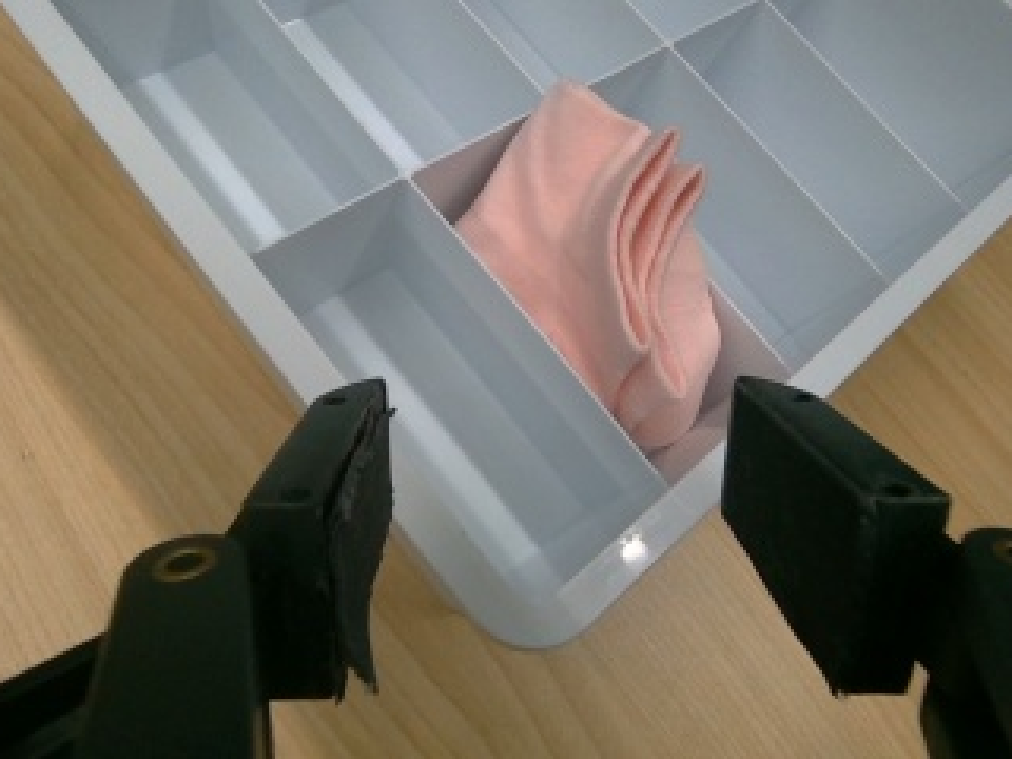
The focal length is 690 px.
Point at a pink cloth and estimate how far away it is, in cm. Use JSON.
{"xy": [615, 270], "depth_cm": 18.3}
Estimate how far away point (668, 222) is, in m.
0.190
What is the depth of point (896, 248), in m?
0.272
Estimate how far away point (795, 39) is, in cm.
27.2
